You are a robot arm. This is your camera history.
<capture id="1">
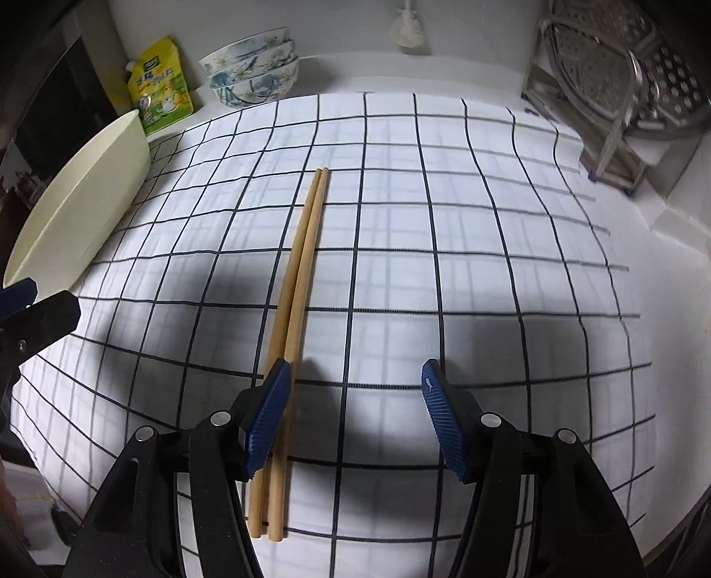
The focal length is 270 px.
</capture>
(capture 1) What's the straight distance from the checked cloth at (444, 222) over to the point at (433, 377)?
Approx. 103 millimetres.

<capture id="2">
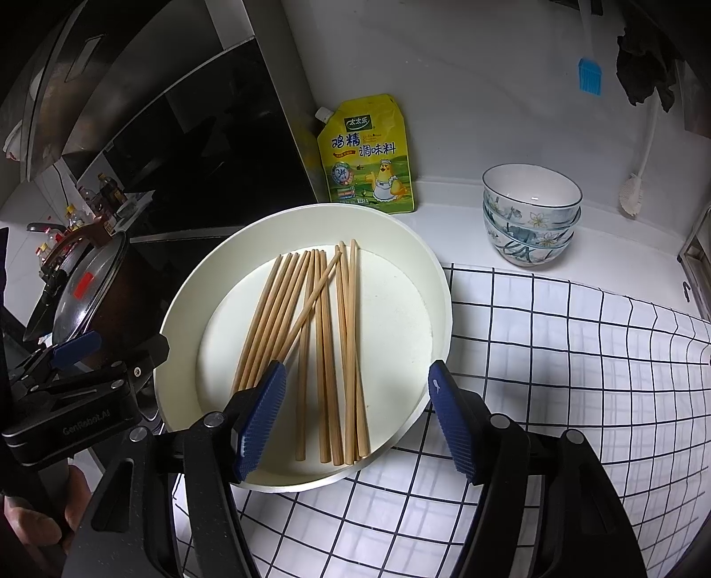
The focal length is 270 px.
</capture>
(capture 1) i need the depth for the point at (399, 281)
Approx. 148 millimetres.

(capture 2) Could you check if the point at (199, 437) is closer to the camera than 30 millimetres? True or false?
False.

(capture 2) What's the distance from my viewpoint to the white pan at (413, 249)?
Approx. 246 millimetres.

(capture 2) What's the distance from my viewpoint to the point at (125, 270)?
Approx. 235 millimetres.

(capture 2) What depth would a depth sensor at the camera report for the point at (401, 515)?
Approx. 175 millimetres.

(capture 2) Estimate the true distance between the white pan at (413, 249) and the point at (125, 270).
Approx. 327 millimetres.

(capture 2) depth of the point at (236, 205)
Approx. 400 millimetres.

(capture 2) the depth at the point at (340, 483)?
Approx. 201 millimetres.

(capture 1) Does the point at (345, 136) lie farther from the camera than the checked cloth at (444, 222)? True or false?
True.

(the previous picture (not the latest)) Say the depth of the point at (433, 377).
Approx. 106 millimetres.

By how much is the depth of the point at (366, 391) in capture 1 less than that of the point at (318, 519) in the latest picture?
59 millimetres.

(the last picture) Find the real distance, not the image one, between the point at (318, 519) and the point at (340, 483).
Approx. 42 millimetres.

